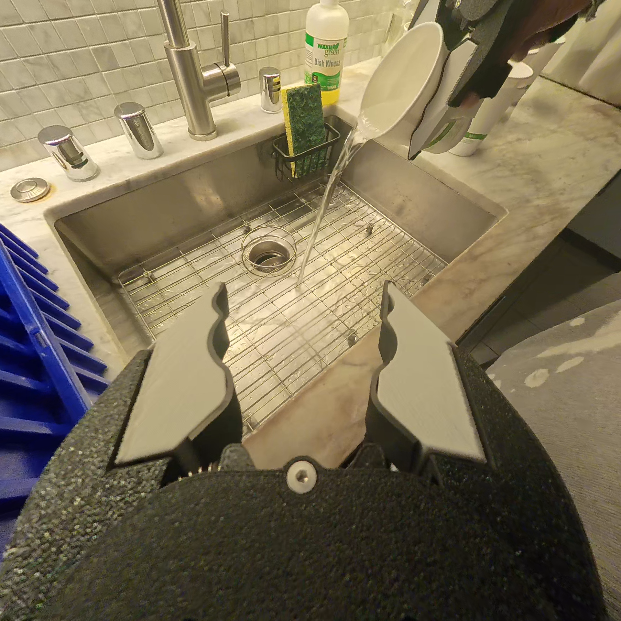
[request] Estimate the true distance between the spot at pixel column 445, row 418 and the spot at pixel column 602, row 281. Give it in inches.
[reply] 87.1 in
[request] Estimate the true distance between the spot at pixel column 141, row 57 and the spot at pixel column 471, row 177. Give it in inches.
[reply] 22.9 in
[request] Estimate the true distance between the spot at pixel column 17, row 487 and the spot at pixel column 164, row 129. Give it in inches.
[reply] 22.6 in
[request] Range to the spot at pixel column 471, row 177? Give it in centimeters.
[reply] 46.6 cm
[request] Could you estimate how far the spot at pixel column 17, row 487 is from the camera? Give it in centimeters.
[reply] 9.8 cm
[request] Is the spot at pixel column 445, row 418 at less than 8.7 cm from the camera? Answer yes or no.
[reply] yes
